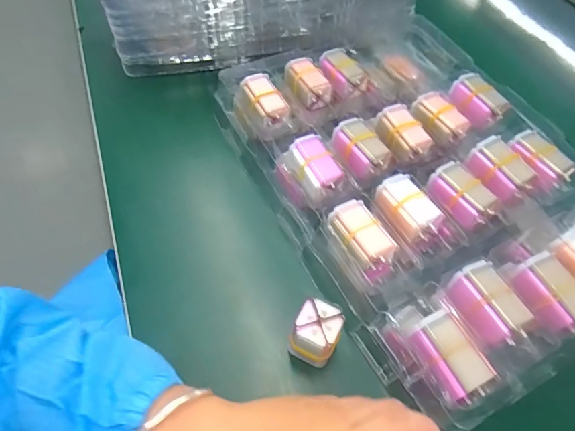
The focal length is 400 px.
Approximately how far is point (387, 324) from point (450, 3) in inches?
28.10

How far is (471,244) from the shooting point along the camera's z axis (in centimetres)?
38.1

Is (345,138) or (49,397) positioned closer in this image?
(49,397)

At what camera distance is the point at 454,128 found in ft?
1.36

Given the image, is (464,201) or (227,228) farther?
(227,228)

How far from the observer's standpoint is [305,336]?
0.30 meters

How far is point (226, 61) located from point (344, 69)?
18.2 centimetres

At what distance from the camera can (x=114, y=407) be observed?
24.6 cm

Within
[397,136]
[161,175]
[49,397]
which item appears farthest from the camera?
[161,175]

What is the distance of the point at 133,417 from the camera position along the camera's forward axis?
9.61 inches

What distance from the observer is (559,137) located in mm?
427

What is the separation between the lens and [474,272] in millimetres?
317

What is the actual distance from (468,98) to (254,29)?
0.913 feet

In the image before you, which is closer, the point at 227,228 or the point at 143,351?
the point at 143,351

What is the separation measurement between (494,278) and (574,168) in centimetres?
17.2

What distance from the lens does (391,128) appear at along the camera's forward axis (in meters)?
0.42

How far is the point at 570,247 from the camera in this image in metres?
0.34

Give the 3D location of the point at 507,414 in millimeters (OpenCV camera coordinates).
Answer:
(218, 197, 400)

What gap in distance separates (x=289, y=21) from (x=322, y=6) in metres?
0.05

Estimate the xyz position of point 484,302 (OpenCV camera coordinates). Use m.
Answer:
(0.148, 0.066, 0.304)

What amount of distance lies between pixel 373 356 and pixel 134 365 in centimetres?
19.0

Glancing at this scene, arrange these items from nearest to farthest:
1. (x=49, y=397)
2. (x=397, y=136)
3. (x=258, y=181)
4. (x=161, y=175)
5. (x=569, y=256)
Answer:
(x=49, y=397) → (x=569, y=256) → (x=397, y=136) → (x=258, y=181) → (x=161, y=175)

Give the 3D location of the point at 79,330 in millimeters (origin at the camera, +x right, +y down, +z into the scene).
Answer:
(-150, 83, 291)
